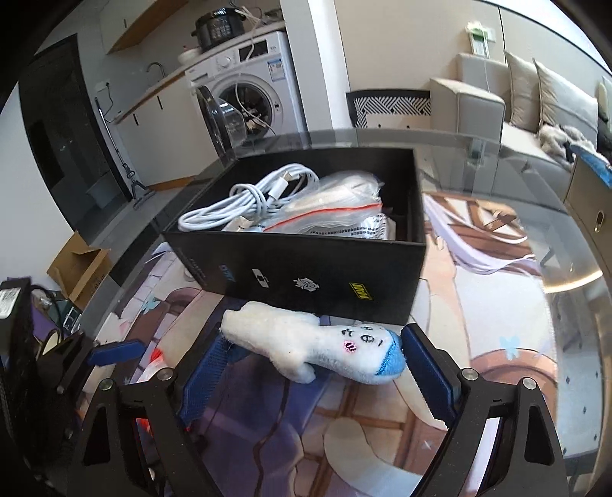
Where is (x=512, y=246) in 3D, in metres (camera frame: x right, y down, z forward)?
(0.190, -0.018, 0.169)

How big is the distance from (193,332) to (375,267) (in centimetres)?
15.5

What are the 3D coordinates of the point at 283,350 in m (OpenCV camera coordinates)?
(-0.014, 0.036, 0.093)

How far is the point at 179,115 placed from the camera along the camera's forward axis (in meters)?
1.13

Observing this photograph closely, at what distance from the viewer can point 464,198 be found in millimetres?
227

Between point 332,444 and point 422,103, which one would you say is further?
point 422,103

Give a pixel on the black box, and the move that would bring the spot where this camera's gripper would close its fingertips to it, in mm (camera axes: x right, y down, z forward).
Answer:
(317, 278), offset (-1, -28, 4)

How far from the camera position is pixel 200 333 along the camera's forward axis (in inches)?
6.70

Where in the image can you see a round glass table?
(497,152)

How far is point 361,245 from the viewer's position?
104mm

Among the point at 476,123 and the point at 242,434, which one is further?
the point at 476,123

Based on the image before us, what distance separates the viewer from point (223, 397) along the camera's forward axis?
0.432 feet

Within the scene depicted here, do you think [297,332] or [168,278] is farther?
[168,278]

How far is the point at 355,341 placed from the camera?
0.10 m

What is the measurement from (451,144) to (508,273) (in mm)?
366

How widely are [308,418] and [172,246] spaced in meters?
0.16

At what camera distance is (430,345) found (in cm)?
8.8

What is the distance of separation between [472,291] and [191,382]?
18.5 centimetres

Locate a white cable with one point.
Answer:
[252,195]

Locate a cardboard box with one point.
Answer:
(80, 271)

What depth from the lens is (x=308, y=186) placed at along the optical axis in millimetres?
189
